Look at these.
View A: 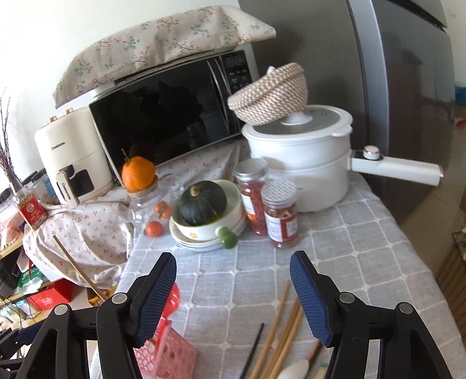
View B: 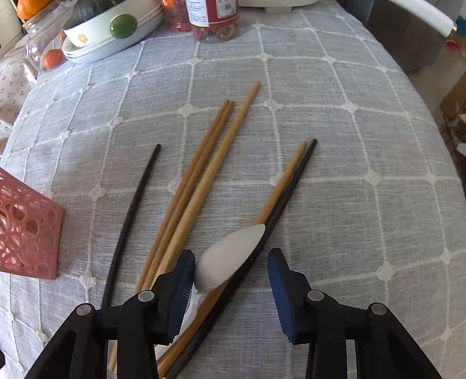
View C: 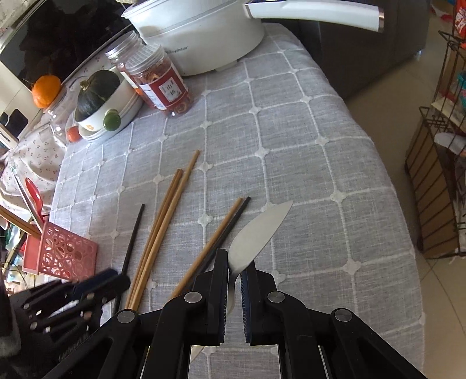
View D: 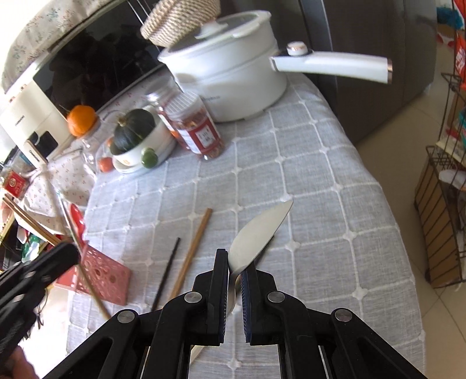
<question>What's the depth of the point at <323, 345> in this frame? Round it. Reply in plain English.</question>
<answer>6 cm or so.</answer>
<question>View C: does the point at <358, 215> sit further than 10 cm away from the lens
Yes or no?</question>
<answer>Yes</answer>
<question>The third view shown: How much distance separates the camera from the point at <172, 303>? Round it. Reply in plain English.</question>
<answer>It's roughly 7 cm from the lens.</answer>
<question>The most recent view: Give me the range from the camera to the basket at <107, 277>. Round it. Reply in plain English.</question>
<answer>Depth: 25 cm.</answer>
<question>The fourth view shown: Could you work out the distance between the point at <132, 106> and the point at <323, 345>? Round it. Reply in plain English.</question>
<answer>It comes to 70 cm.</answer>
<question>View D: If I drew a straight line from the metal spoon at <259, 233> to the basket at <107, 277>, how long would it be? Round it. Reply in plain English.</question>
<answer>27 cm</answer>
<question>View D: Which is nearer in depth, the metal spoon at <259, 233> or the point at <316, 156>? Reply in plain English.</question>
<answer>The metal spoon at <259, 233> is in front.</answer>
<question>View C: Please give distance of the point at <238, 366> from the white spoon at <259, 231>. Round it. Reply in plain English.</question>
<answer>Straight line: 15 cm.</answer>
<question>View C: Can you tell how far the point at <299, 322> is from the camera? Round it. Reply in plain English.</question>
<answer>I'd say 6 cm.</answer>
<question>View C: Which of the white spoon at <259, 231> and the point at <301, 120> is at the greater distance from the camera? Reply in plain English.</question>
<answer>The point at <301, 120> sits farther back.</answer>
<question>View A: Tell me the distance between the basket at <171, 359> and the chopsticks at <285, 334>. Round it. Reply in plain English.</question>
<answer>Just about 16 cm.</answer>
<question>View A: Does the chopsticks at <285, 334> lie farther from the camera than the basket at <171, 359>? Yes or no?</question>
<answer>Yes</answer>
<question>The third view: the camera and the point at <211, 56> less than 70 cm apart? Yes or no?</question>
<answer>Yes</answer>
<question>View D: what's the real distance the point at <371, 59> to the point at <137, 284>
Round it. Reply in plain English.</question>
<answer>Best guess: 52 cm.</answer>
